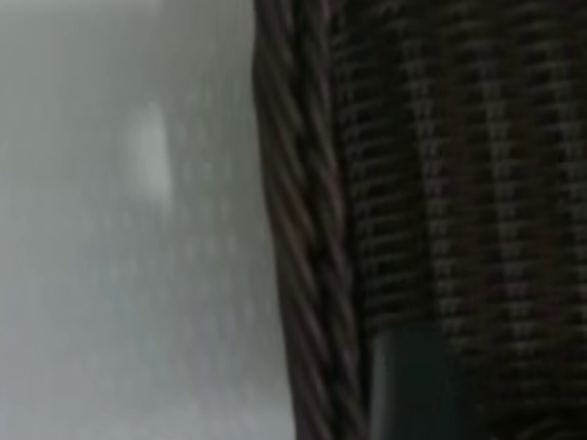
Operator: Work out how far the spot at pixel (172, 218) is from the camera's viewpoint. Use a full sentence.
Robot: The camera sees the spot at pixel (172, 218) at a depth of 31.2 centimeters.
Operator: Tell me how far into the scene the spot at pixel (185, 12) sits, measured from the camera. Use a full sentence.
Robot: The depth of the spot at pixel (185, 12) is 31.2 centimeters.
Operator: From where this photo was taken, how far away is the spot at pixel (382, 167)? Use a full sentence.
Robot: The distance from the camera to the spot at pixel (382, 167) is 30.4 centimeters.
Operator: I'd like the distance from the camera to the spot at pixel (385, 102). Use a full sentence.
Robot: Relative to the camera, the spot at pixel (385, 102) sits at a depth of 30.4 centimeters.
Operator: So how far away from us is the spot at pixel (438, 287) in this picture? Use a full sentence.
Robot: From where the picture was taken, the spot at pixel (438, 287) is about 31.0 centimeters away.
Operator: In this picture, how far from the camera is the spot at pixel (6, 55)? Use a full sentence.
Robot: The camera sees the spot at pixel (6, 55) at a depth of 30.0 centimeters.
